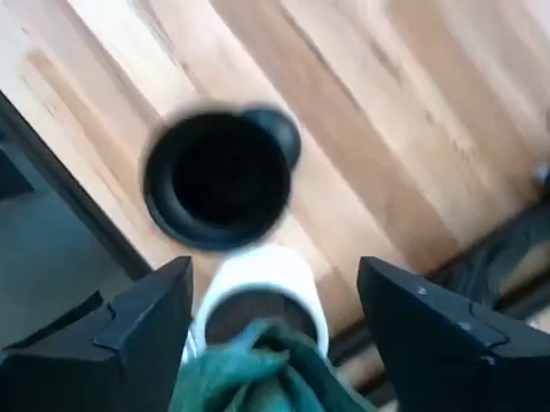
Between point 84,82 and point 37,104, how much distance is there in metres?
0.049

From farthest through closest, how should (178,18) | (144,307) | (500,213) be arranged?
(500,213) > (178,18) > (144,307)

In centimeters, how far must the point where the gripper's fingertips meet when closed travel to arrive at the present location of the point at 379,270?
2.9

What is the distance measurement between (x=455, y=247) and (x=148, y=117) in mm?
290

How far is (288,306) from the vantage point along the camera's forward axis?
27.9cm

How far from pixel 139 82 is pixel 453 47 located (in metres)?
0.257

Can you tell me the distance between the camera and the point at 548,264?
1.049 ft

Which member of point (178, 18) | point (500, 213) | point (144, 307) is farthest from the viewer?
point (500, 213)

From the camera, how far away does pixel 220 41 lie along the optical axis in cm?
30.0

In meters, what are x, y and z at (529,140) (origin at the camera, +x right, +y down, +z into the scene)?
(0.206, -0.054, 0.313)

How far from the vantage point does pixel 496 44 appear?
29.9 centimetres

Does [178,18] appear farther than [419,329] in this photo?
Yes

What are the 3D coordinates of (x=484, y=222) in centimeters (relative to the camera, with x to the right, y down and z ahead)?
(17.8, 1.4, 32.7)

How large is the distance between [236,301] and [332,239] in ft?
0.344

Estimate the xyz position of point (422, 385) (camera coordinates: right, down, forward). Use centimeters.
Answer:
(3.0, 3.7, 7.7)

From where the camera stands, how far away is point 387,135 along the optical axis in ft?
1.029

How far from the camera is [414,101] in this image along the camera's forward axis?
0.308 m

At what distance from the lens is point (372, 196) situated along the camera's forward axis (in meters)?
0.324

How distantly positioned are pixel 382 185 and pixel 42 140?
30.3cm

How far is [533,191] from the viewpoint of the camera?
32.1 centimetres

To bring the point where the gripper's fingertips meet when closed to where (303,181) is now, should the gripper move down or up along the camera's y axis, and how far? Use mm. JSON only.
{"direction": "up", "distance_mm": 40}

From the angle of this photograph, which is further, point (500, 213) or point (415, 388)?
point (500, 213)

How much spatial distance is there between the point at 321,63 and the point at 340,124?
52 millimetres

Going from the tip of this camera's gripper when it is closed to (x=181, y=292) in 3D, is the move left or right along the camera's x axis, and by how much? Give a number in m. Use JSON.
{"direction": "left", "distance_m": 0.025}

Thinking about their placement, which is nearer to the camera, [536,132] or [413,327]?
[413,327]

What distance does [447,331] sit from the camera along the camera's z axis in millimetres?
68

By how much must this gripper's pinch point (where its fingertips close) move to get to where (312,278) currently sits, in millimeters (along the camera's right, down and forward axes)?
(30, 46, 222)
